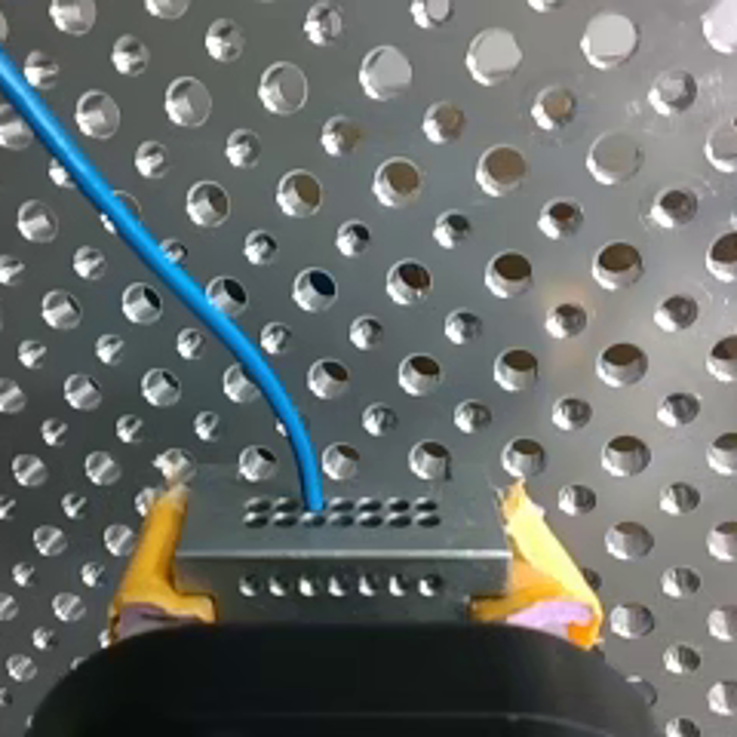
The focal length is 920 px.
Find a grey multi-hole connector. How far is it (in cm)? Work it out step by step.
Location: (391, 557)
Edge pixels: (176, 552), (508, 552)
Span in pixels = 508 − 176 = 332 px
Physical span ≈ 4.1 cm
Depth = focal length × physical span ÷ span in pixels = 920 × 4.1 ÷ 332 = 11.4 cm
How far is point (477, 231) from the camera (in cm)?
18.0
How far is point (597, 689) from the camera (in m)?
0.080
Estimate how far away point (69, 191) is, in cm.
19.8
